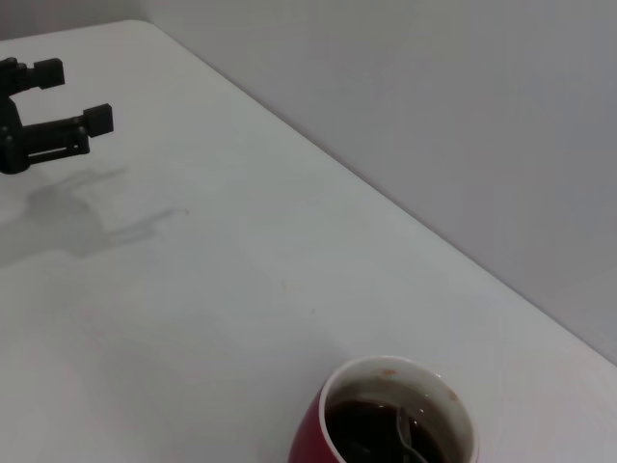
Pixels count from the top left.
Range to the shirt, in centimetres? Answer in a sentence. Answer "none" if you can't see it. none
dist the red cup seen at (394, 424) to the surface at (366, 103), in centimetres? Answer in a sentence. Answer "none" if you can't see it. Between the red cup seen at (394, 424) and the surface at (366, 103), the distance is 29.6 centimeters.
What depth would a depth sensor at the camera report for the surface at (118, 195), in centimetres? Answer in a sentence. In camera coordinates, the surface at (118, 195) has a depth of 48.7 centimeters.
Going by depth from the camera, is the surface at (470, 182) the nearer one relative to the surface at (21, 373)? no
